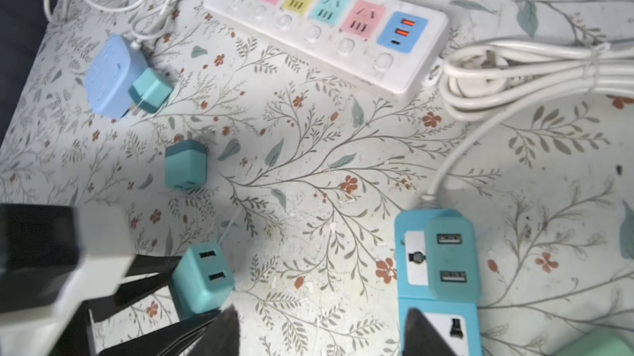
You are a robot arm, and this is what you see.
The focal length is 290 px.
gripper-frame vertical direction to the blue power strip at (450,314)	down
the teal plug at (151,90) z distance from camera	38 cm
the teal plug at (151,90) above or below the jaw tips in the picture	above
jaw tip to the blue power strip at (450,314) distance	13 cm
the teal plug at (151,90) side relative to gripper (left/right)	left
